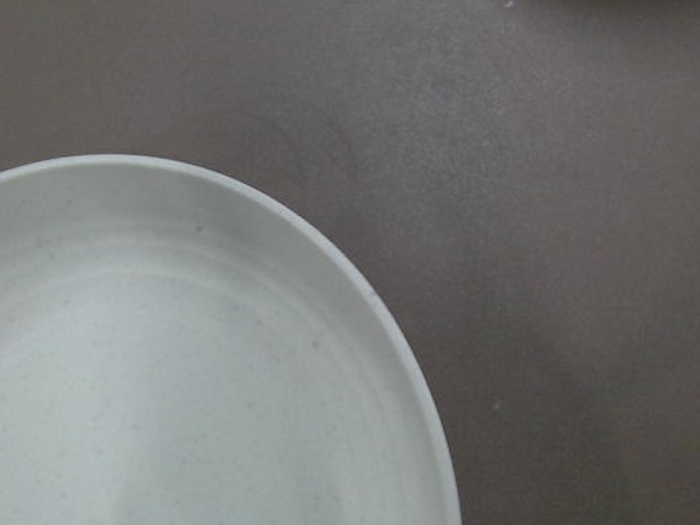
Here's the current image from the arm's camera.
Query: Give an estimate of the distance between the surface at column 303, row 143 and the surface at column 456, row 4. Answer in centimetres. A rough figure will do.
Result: about 7 centimeters
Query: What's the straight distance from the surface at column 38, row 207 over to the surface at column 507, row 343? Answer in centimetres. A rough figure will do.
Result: about 14 centimeters
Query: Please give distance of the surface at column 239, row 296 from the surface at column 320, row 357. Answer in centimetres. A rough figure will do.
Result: about 3 centimeters
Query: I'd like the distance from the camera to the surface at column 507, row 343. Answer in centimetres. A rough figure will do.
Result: about 17 centimeters
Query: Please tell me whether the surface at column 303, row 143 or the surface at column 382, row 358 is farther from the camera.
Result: the surface at column 303, row 143
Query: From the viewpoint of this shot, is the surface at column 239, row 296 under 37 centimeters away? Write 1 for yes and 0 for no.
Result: 1
